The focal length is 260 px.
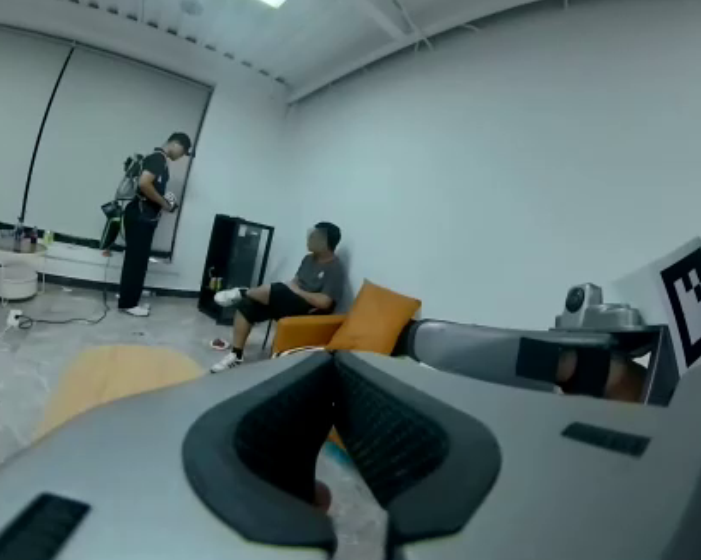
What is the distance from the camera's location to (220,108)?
244.4 centimetres

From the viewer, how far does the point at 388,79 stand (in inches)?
73.68

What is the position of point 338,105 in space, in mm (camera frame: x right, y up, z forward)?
(-108, 1851, 2353)

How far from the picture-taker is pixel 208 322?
2.432 meters

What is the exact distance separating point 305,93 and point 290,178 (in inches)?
45.09

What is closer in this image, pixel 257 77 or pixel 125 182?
pixel 125 182

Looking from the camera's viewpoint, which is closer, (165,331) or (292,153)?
(165,331)

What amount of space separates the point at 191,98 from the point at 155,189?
158.0 cm

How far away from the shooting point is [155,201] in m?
1.718

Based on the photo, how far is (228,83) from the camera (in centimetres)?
238.0

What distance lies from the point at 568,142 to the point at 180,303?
358.6 centimetres

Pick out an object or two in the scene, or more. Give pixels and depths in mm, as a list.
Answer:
- table (119,381): 722 mm

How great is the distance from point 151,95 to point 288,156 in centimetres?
186.9

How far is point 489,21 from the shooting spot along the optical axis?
1.176 metres

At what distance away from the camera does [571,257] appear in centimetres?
105.8

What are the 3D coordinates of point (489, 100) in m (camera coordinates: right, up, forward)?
(0.909, 1.087, 1.285)

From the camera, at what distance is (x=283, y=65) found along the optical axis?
2379 mm

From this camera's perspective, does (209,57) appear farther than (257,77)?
No
